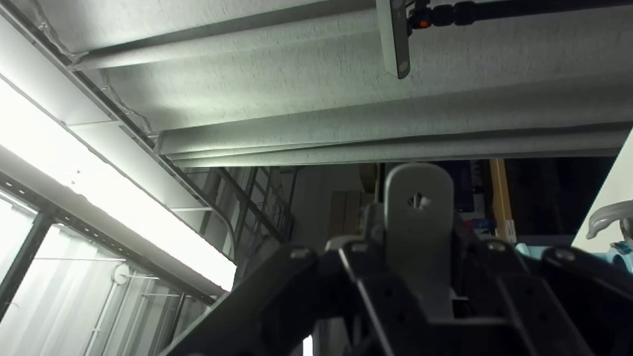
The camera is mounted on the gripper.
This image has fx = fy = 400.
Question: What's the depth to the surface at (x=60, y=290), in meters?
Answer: 2.255

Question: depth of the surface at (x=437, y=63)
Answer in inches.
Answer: 53.3

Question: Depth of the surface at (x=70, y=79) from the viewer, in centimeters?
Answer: 171.9

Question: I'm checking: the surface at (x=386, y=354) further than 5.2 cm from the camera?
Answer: yes

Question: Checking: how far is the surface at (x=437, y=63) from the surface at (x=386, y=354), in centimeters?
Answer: 140.1

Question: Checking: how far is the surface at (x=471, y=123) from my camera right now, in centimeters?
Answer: 151.2

